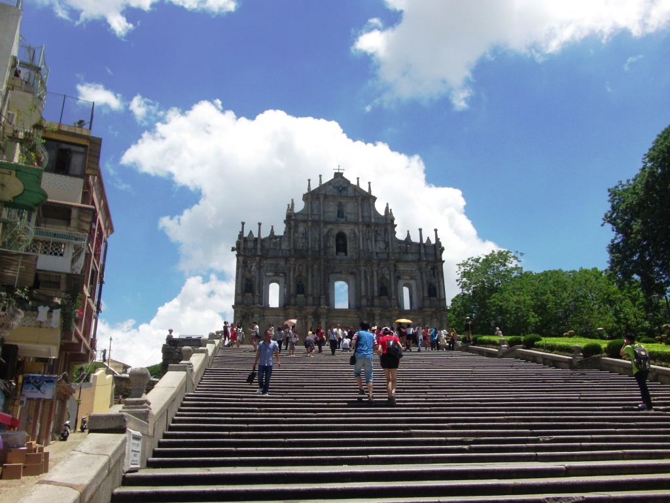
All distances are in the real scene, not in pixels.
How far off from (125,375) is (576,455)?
4157 cm

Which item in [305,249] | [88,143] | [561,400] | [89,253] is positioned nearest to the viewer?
[561,400]

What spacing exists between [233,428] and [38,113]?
15.3 m

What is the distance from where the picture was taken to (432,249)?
45531 mm

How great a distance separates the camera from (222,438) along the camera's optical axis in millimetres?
8695

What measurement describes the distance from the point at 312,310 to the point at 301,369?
2503 centimetres

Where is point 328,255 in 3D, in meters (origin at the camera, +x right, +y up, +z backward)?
(-0.49, -0.33, -43.97)

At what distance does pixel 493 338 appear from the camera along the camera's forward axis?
26.9 m

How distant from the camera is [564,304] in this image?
1665 inches

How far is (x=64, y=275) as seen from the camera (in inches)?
779

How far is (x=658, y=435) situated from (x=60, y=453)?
20141mm

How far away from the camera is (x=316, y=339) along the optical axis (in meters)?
24.6

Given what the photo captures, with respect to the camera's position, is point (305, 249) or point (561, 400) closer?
point (561, 400)

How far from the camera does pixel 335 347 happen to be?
22953 millimetres

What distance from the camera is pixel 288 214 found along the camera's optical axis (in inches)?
1752

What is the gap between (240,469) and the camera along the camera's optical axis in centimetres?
721

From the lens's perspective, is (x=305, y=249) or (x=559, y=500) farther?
(x=305, y=249)

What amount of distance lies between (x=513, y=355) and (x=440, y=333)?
7.80 metres

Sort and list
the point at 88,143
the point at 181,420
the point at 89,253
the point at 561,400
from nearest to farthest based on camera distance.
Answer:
1. the point at 181,420
2. the point at 561,400
3. the point at 88,143
4. the point at 89,253

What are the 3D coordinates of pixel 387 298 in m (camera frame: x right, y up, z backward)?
(4.01, -3.66, -43.19)

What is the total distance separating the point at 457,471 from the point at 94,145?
60.6 feet

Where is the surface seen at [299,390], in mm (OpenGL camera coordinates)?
(-820, -3184, -12875)

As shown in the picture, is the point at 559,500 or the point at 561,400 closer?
the point at 559,500
